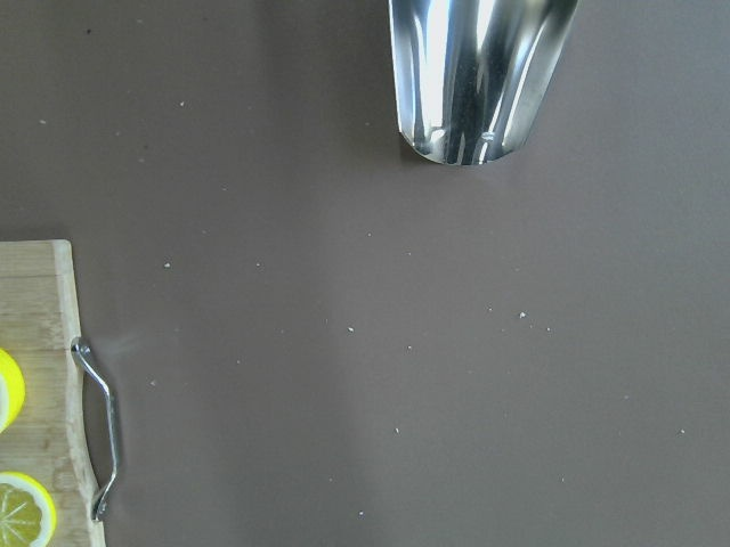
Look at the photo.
<question>More than 58 cm between the camera and the point at (567, 531)? Yes or no?</question>
<answer>No</answer>
<question>Compare the depth of the steel scoop seen at (479, 74) and the point at (94, 336). Which is farther?</question>
<answer>point at (94, 336)</answer>
<question>What is the true 3D distance from the point at (22, 145) to the steel scoop seen at (479, 74)? Give it in cm. Leave out the unit.</question>
<answer>27.1</answer>
<question>How far apart are the point at (94, 336) and the point at (267, 442) in real space, point to point? Give it in cm. Leave out the unit.</question>
<answer>12.7</answer>
<question>The point at (567, 531) to the point at (431, 153), how far? Give it in cm. Leave out the unit.</question>
<answer>24.8</answer>
<question>Estimate the true distance between the point at (444, 296) and the point at (156, 92). Give it in cm. Leave out the unit.</question>
<answer>20.8</answer>
<question>Depth reading at the point at (156, 92)? Give it in cm. Leave out the unit.</question>
<answer>30.9</answer>
<question>Is the point at (267, 442) more than 15 cm from where the picture was taken? Yes or no?</question>
<answer>Yes</answer>
